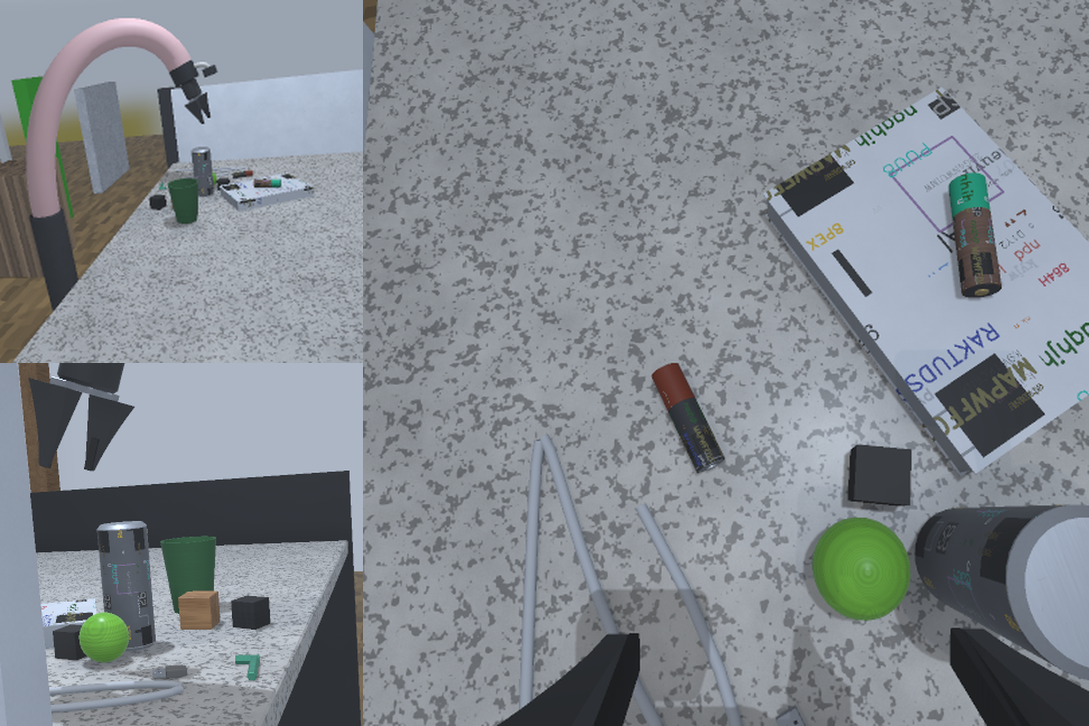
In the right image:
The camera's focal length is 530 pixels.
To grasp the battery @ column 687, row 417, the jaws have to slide left.
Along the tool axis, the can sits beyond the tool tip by 5.3 cm.
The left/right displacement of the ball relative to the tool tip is 4.4 cm right.
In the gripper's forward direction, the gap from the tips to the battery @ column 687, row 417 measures 19.6 cm.
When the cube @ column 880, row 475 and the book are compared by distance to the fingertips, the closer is the cube.
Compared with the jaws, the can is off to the right.
